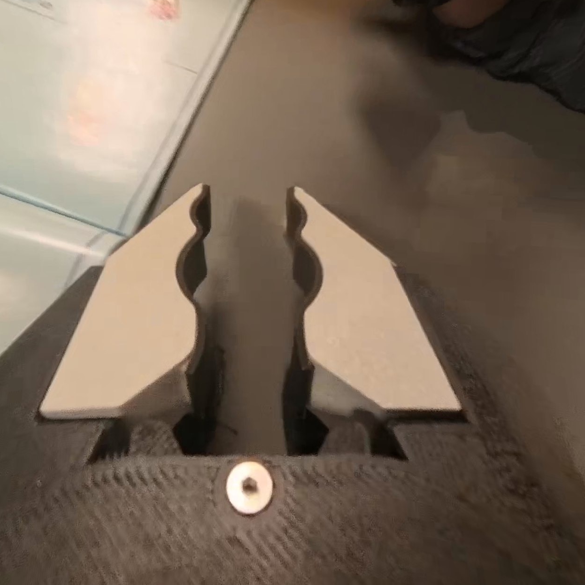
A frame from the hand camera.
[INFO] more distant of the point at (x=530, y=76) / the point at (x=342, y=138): The point at (x=530, y=76).
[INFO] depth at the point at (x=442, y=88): 232 millimeters.
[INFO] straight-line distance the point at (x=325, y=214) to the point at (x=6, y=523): 96 millimeters.
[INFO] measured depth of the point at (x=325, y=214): 114 millimeters.
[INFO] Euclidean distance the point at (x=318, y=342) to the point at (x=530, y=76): 275 millimeters.
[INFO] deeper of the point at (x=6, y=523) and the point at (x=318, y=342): The point at (x=318, y=342).
